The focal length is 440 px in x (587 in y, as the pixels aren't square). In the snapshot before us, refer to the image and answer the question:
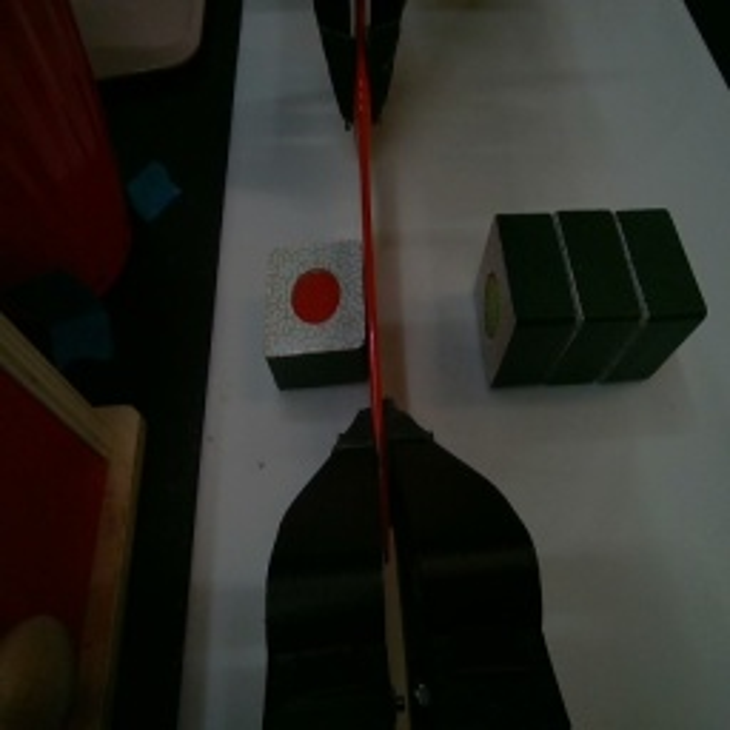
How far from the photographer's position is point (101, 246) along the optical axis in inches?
7.34

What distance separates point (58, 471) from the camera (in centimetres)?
13.3

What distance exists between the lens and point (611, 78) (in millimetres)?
242

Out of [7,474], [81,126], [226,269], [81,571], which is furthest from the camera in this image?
[226,269]

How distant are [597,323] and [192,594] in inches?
6.09

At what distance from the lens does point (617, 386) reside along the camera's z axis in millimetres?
181

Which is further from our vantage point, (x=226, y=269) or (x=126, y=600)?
(x=226, y=269)

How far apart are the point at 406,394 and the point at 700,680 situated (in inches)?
4.85

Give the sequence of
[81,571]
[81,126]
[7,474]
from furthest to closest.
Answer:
[81,126], [81,571], [7,474]

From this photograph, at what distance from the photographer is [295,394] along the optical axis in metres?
0.178

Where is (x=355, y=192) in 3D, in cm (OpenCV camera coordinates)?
(-0.5, -6.5, 21.3)

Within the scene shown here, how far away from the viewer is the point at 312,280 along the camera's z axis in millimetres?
166

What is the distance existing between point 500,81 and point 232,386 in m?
0.189

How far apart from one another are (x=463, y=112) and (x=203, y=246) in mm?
142

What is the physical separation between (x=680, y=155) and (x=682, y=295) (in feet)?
0.380

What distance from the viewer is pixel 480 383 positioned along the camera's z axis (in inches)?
7.10

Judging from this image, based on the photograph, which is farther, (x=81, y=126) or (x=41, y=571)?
(x=81, y=126)

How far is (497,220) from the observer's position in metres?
0.157

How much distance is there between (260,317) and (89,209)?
0.075 meters

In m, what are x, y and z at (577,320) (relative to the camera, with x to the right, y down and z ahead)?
(0.069, -0.013, 0.143)

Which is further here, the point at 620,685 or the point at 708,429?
the point at 708,429

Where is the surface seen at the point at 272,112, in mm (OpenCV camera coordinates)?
(-49, -103, 230)

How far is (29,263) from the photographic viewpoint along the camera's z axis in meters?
0.166
